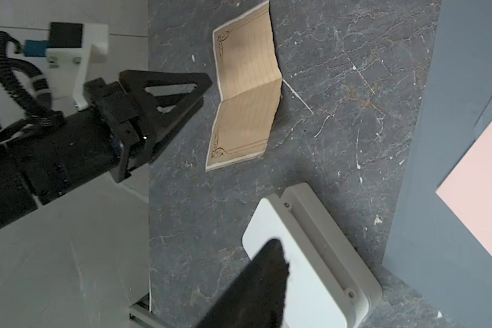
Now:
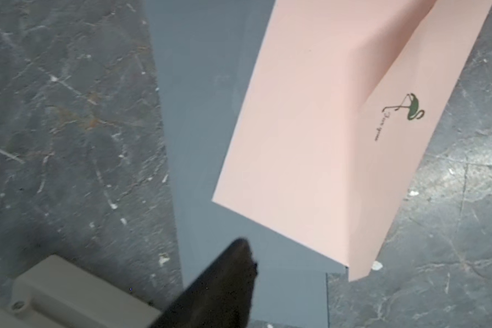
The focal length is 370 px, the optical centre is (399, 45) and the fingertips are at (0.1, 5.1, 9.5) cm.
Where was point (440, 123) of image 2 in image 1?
out of view
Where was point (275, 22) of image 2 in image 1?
out of view
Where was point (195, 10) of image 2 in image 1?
[470, 54]
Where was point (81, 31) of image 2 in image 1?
[383, 44]
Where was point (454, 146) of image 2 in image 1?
out of view
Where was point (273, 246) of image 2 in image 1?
[468, 248]
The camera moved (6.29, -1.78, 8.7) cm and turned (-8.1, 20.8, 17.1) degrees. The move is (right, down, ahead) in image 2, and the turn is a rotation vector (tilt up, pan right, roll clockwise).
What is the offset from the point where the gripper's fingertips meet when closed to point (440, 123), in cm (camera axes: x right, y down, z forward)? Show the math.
In image 1: out of view, so can't triangulate
Depth ≈ 21.2 cm
Right of the camera ≈ 2.3 cm
Down from the camera ≈ 4.2 cm
Offset = (right, down, depth) − fingertips = (2.3, 4.2, 21.2) − (0.1, 5.1, 9.5) = (2.2, -0.9, 11.7) cm
Is that point where the fingertips would close? no
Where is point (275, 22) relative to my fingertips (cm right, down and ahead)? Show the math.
In image 1: out of view, so can't triangulate
Depth ≈ 21.4 cm
Right of the camera = (x − centre x) × depth / focal length = (275 − 399) × 21.4 / 370 = -7.2 cm
Down from the camera = (y − centre y) × depth / focal length = (22 − 45) × 21.4 / 370 = -1.3 cm
Offset = (right, down, depth) − fingertips = (-7.2, -1.3, 21.4) − (0.1, 5.1, 9.5) = (-7.3, -6.4, 11.9) cm
Is that point where the fingertips would close? no
